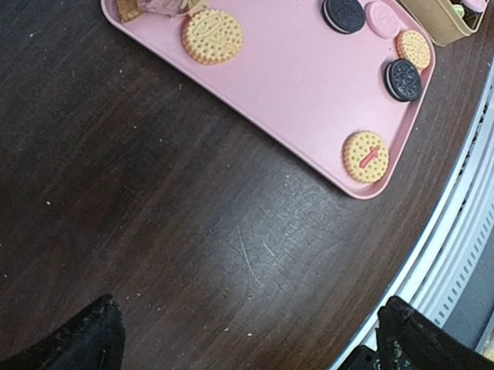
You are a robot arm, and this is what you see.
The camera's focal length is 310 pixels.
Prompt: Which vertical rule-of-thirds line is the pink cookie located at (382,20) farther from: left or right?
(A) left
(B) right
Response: (A)

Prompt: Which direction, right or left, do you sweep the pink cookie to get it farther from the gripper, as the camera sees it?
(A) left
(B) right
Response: (B)

